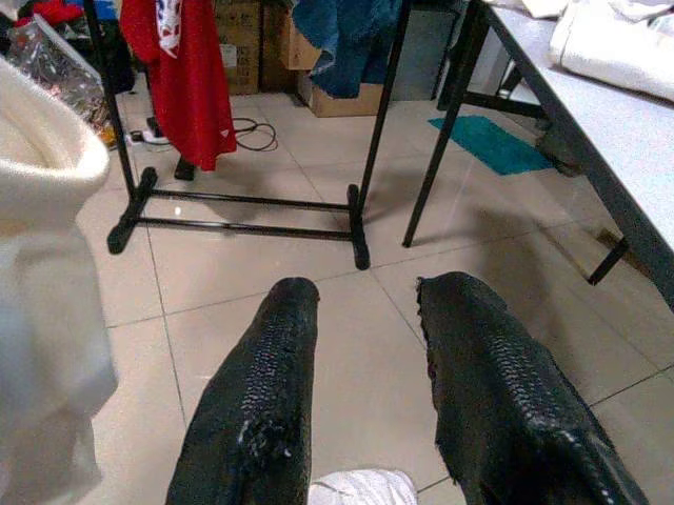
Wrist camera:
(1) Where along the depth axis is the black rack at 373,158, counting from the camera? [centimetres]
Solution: 108.5 cm
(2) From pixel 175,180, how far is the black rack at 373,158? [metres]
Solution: 0.618 m
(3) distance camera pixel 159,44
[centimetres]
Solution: 88.3 cm
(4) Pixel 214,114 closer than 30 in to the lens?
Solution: no
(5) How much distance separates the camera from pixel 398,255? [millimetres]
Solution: 1159 mm
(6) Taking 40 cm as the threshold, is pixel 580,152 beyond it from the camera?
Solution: no
